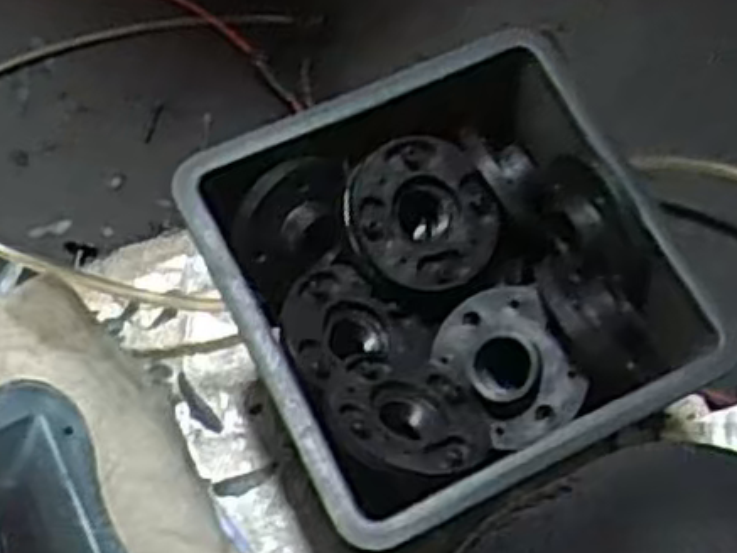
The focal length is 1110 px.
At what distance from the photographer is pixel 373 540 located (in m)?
0.577

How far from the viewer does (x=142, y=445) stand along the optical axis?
0.591 metres

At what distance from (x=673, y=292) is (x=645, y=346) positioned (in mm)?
37

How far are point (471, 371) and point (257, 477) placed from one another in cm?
24.6

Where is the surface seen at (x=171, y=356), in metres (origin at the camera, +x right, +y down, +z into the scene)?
(-0.155, 0.063, 0.882)

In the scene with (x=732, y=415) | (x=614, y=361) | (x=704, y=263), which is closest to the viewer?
(x=614, y=361)

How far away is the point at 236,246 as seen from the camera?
2.203 ft

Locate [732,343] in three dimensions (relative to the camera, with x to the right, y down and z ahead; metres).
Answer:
(0.300, 0.055, 0.902)

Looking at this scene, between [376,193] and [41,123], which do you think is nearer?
[376,193]

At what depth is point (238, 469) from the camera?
84.4cm

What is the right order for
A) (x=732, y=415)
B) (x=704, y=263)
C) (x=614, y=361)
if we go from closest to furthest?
(x=614, y=361) < (x=732, y=415) < (x=704, y=263)

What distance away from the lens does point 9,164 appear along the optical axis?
938mm

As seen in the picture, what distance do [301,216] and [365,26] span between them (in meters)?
0.431

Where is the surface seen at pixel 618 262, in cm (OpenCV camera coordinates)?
(15.5, -0.9, 68.3)

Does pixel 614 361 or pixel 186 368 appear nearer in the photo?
pixel 614 361

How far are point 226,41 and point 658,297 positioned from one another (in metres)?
0.490

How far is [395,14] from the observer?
1.068 meters

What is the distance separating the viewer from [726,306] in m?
0.910

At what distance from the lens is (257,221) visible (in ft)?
2.219

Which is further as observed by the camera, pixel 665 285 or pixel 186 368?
pixel 186 368

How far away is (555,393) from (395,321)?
0.369ft

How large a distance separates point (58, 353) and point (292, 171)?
0.176 m

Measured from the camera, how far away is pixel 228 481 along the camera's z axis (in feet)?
2.767
